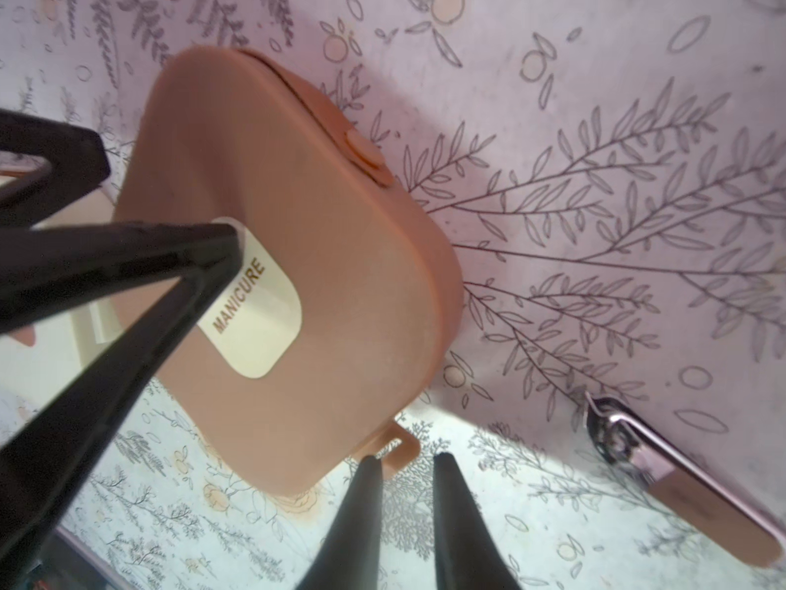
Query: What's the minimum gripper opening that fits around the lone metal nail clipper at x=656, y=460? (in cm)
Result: 1.3 cm
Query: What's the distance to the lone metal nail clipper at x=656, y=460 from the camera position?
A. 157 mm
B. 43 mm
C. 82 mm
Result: C
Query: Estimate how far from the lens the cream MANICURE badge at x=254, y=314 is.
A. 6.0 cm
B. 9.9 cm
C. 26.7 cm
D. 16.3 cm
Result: B
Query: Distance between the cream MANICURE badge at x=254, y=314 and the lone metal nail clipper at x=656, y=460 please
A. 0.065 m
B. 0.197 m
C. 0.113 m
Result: C
